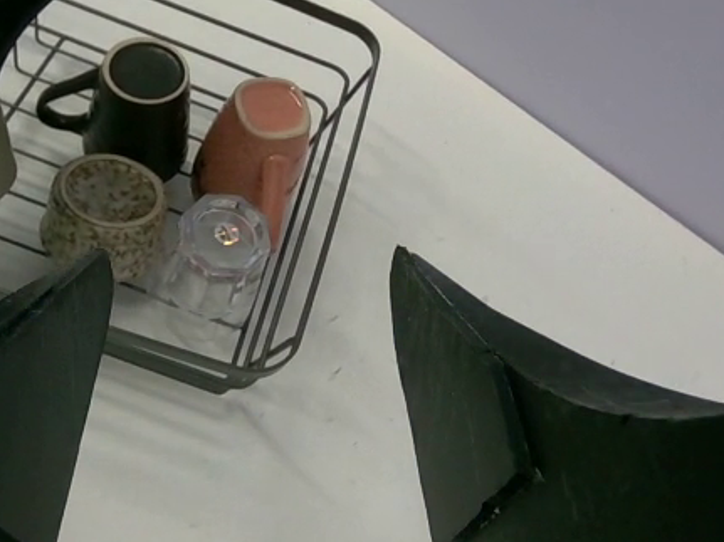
Which is horizontally closer to the image's right edge, the dark mug at pixel (136, 116) or the pink mug at pixel (252, 153)?
The pink mug
Rotating the image by a half turn, which half holds the speckled brown mug at pixel (108, 200), left or right?
Right
Which direction in the camera image, right or left, would you advise sending the gripper so it ends up farther from the dark mug at pixel (136, 116)?
Right
Calling sorted(objects, key=lambda o: o.y) on pixel coordinates with y pointing down, which is first, the speckled brown mug at pixel (108, 200) or the dark mug at pixel (136, 116)?
The dark mug
With a barrier placed midway between the speckled brown mug at pixel (108, 200) and the pink mug at pixel (252, 153), which side of it in the image, left or right, would the arm reach to grab the speckled brown mug at pixel (108, 200)?
Left
